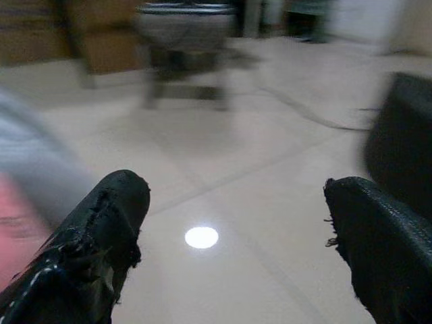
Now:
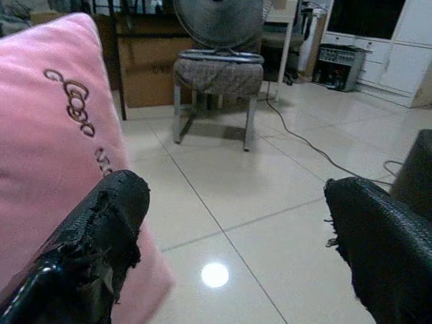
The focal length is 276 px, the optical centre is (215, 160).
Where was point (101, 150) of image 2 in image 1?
moved
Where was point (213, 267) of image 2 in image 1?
[200, 226]
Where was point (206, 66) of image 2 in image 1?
[172, 20]
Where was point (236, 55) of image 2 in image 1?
[203, 7]
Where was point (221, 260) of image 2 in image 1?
[208, 218]
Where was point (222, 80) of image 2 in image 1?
[191, 35]
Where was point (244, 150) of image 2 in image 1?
[220, 110]
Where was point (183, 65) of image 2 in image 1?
[148, 21]
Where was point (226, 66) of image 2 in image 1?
[194, 19]
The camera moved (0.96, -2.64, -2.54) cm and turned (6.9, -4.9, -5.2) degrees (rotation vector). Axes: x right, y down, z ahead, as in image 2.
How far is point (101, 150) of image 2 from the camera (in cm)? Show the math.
Same point in image 1: it moved, so can't triangulate
Estimated depth ≈ 25.9 cm
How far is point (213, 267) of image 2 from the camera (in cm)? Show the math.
Same point in image 1: (200, 226)
Lens distortion: small
Without the rotation = (200, 226) rotated by (-6.9, 4.9, 5.2) degrees = (216, 262)
Shift in y = 262 − 267 = -5 px, too small to triangulate
Estimated depth ≈ 79.7 cm
